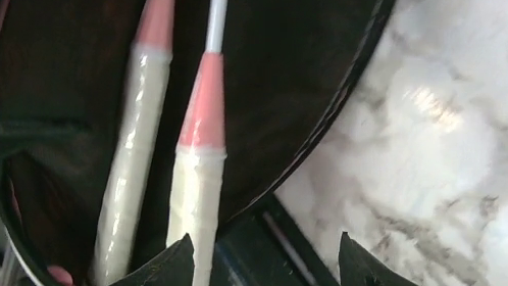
Which horizontal direction in the frame should the gripper slide to get away from the white racket handle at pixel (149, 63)?
right

To withdraw sideways from the bag at pixel (51, 21), should the gripper move to the left or to the right?
right

Would the gripper fingertips undershoot the white racket handle given a forward move of 7 in?
no

Is the gripper's fingertip position short of the bag at pixel (51, 21) after moving 1.5 in forward?
yes

